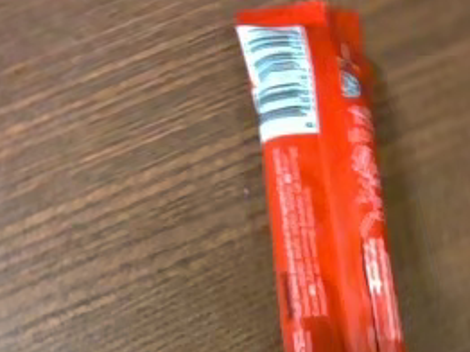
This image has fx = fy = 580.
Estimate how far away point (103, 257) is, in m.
0.15
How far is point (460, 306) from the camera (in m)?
0.15
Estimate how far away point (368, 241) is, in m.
0.13
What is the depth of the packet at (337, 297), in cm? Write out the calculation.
Real span ≈ 2.5 cm
Edges: (279, 305), (393, 290)
Span in the image = sqrt((393 - 279)^2 + (305 - 290)^2) = 115 px
Distance from the camera = focal length * real span / span in the image = 580 * 2.5 / 115 = 12.6 cm
